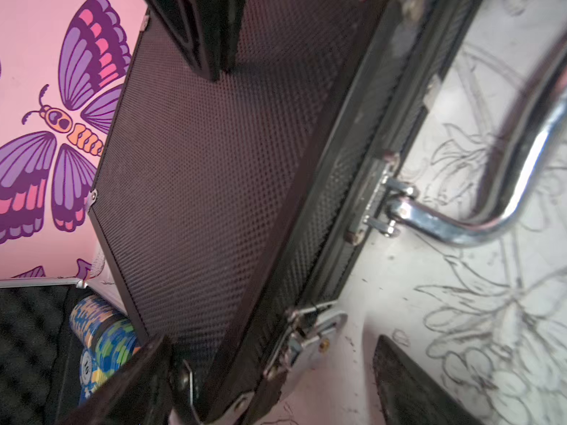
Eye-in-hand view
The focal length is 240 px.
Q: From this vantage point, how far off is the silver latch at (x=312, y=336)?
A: It's 0.092 meters away.
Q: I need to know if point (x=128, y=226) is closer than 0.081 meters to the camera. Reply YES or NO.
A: NO.
